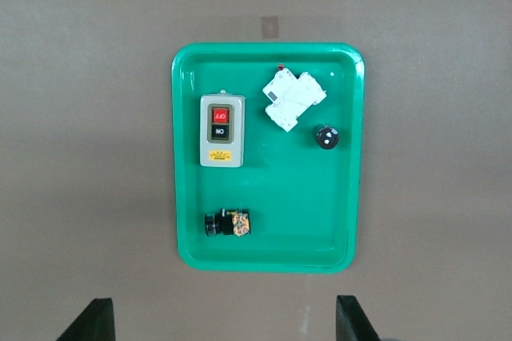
How wide is the green tray, so I know how far to open the claw?
Something like 260 millimetres.
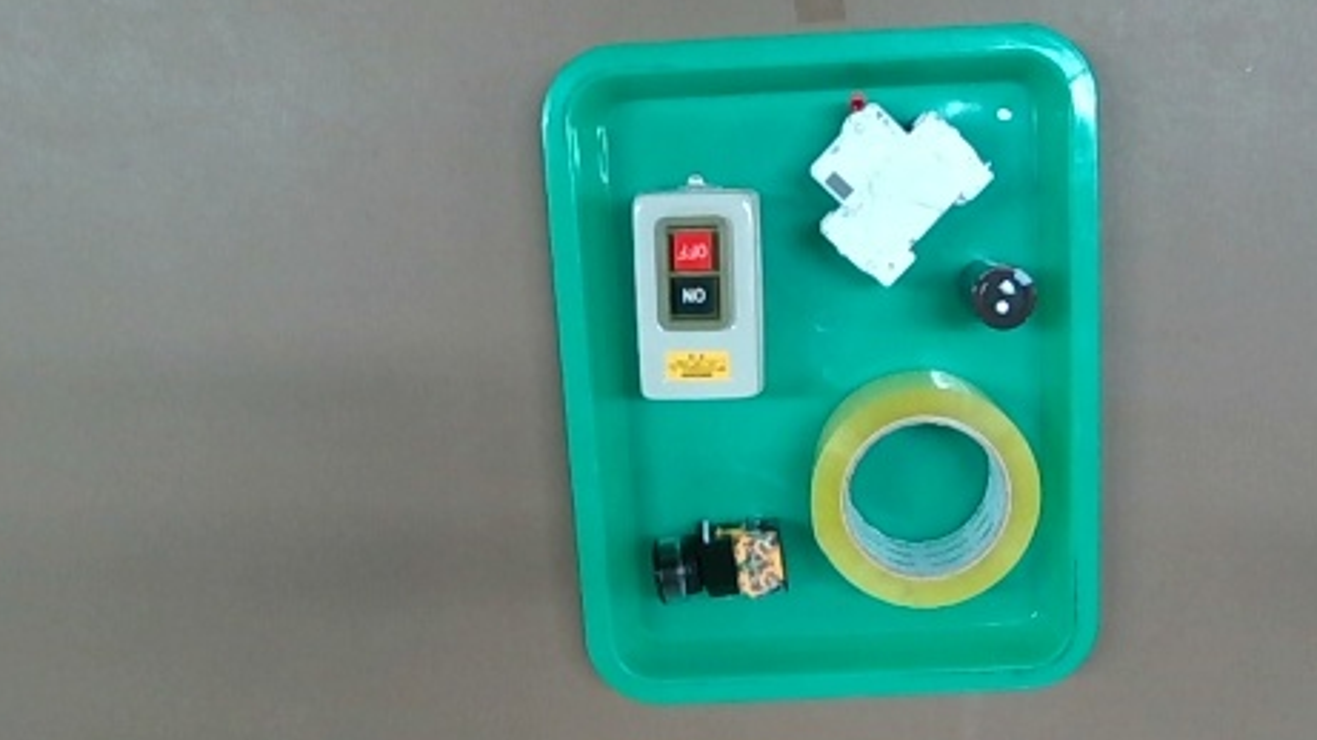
How wide is the tape at pixel (944, 570), so I know how far to open the claw?
Something like 109 millimetres.
